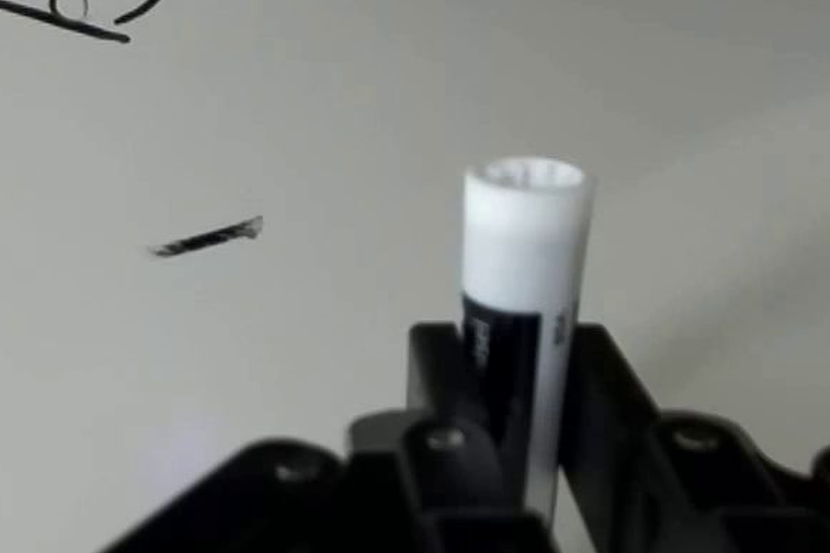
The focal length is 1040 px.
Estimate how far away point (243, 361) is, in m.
0.244
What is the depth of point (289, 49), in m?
0.334
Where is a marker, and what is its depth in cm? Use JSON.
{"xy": [526, 223], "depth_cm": 14.4}
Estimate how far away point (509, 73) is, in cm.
35.2
